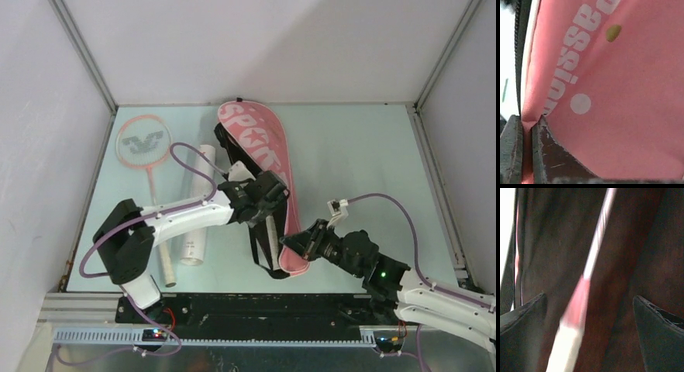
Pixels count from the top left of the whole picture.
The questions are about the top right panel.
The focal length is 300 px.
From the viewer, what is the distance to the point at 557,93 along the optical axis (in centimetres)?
13.6

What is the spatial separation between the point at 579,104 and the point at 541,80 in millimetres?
26

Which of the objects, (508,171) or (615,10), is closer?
(508,171)

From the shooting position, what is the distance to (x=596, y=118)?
0.149m

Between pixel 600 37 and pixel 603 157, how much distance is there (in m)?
0.059

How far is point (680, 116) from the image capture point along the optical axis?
6.79 inches

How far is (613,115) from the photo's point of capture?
153mm

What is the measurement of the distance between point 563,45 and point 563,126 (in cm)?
3.8

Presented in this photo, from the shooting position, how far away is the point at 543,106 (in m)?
0.132

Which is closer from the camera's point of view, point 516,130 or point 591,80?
point 516,130

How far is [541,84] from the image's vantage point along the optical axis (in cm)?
12.7

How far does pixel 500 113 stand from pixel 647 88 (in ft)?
1.168

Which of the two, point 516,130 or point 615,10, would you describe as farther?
point 615,10

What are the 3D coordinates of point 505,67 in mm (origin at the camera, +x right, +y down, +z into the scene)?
(-144, -41, 483)

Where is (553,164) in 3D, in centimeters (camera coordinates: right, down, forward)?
(-1.1, 2.1, 8.7)

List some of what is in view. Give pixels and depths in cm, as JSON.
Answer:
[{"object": "black zip", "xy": [519, 24], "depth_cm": 12.1}]

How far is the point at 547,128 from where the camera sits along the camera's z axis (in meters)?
0.122

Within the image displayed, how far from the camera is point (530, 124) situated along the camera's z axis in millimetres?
127
